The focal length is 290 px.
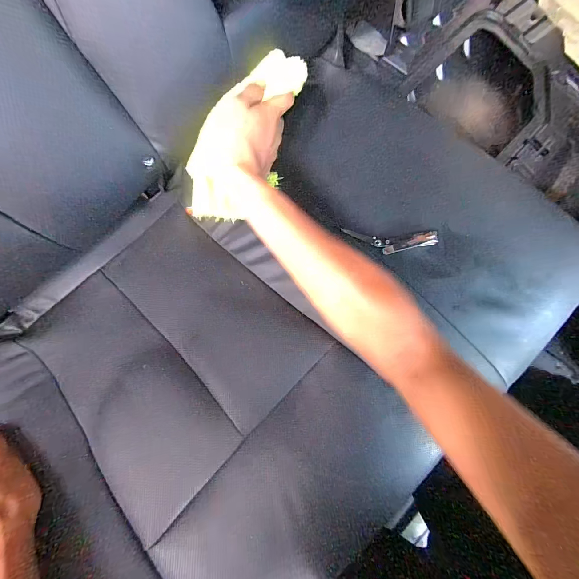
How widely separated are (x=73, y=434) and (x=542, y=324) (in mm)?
577

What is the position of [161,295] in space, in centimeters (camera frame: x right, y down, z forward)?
(-16.9, 0.7, 38.3)

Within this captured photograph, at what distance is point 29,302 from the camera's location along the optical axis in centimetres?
37.1

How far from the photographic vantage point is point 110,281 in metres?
0.388

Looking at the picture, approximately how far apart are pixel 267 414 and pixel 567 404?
25.26 inches

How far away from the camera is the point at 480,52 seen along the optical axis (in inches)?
23.62

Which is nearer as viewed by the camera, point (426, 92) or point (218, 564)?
point (218, 564)

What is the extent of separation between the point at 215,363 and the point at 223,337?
3.3 centimetres

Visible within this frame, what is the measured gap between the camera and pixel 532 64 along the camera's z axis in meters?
0.576

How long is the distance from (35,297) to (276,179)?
13.70 inches

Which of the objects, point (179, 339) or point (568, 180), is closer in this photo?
point (179, 339)

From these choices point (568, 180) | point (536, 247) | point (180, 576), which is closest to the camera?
point (180, 576)

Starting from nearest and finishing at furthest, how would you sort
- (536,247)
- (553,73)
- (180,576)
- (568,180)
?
(180,576) < (536,247) < (553,73) < (568,180)

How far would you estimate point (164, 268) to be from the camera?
39.1 centimetres

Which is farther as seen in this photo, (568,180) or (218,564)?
(568,180)

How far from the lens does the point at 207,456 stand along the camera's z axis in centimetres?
33.2

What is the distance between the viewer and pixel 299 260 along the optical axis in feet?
1.017

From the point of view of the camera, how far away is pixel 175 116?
1.044ft

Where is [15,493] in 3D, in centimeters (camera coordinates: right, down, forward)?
(-27.7, 20.6, 29.3)

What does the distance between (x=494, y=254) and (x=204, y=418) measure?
1.318 feet

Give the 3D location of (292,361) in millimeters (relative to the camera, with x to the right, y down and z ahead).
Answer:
(4, 90, 360)

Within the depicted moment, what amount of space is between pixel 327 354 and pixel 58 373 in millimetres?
337

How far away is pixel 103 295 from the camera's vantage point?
1.261 feet
